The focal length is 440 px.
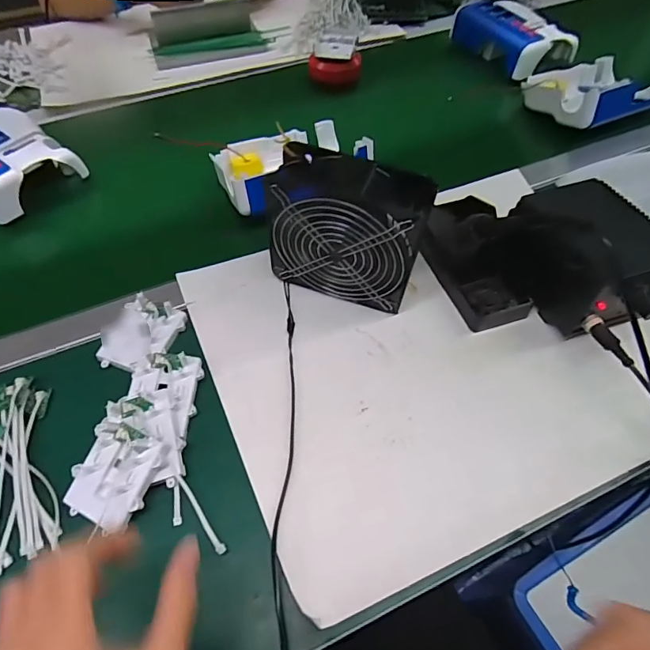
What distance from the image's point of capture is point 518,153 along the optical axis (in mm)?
753

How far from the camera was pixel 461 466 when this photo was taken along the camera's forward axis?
395 millimetres

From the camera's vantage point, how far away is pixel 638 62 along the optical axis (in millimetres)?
1167

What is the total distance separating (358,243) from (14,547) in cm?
39.4

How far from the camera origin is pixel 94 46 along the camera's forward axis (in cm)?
80.6

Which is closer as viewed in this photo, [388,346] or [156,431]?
[156,431]

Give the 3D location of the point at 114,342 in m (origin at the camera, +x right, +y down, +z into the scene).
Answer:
(-0.219, 0.018, 0.450)

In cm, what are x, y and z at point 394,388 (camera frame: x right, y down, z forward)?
(7.0, 6.4, 44.3)

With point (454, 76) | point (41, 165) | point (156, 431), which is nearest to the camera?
point (156, 431)

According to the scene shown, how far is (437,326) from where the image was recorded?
0.490 meters

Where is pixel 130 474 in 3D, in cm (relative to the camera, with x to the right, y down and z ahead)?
(-16.2, 12.5, 35.7)

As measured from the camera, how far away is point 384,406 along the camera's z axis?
43.0 centimetres

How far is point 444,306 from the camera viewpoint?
0.506m

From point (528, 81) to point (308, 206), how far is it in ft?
1.744

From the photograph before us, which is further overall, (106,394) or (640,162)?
(640,162)

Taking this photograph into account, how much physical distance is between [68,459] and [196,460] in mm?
117

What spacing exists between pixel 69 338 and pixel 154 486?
9.26 inches

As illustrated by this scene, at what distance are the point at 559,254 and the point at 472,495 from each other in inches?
10.34

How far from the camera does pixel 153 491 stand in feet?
1.205

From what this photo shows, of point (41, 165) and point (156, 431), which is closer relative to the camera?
point (156, 431)

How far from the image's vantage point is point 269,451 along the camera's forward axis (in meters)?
0.400

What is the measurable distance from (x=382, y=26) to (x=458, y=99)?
0.646 feet

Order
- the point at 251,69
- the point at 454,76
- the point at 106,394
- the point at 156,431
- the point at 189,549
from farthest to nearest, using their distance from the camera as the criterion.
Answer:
the point at 454,76, the point at 251,69, the point at 106,394, the point at 156,431, the point at 189,549
